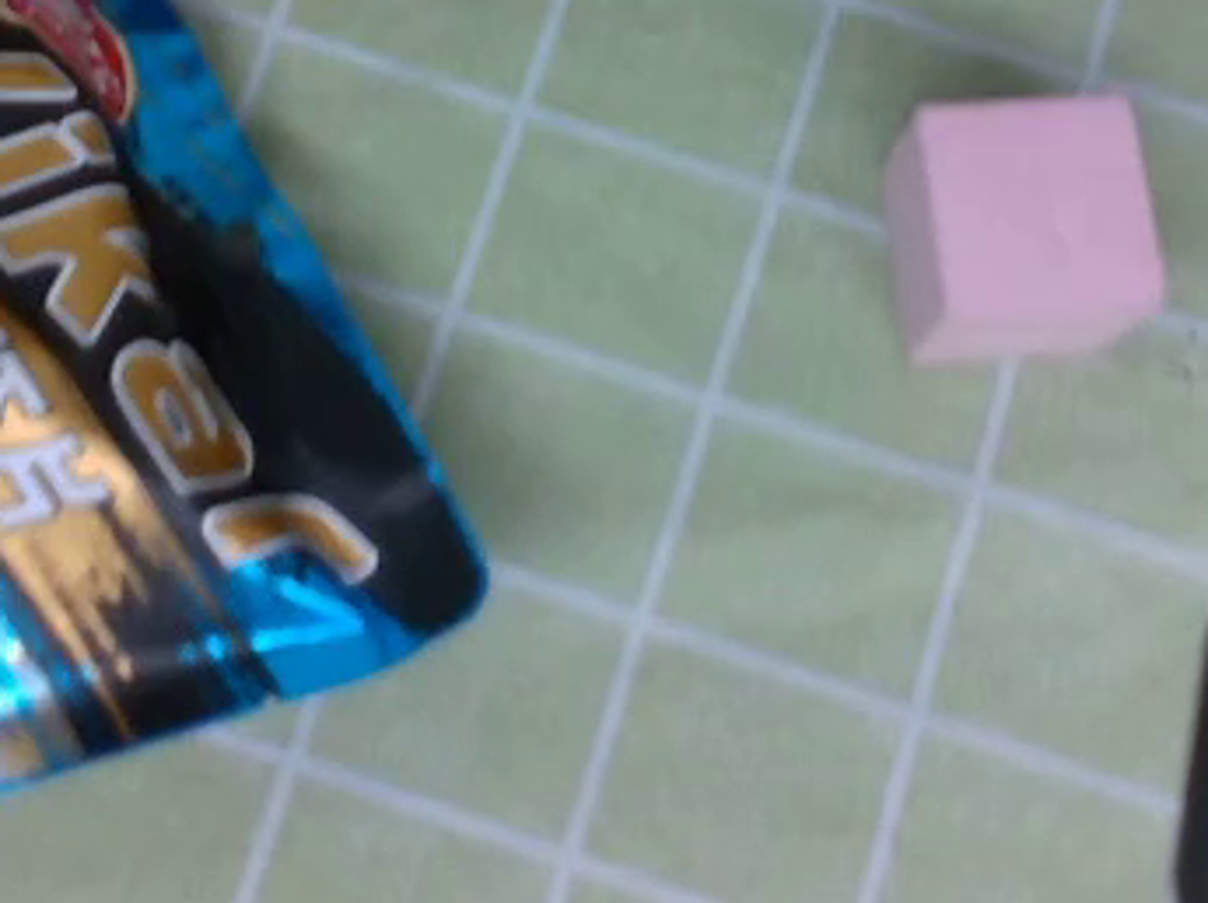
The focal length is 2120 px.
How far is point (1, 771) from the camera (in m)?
0.33
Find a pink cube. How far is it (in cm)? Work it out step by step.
Position in the image: (1020, 225)
Endpoints: (887, 236), (1156, 218)
Size in the image = √((1156 - 887)² + (236 - 218)²) = 270 px
Actual size ≈ 4.7 cm
Distance from the camera = focal length · actual size / size in the image = 2120 · 4.7 / 270 = 36.9 cm
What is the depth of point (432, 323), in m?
0.38
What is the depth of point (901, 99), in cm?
39.6
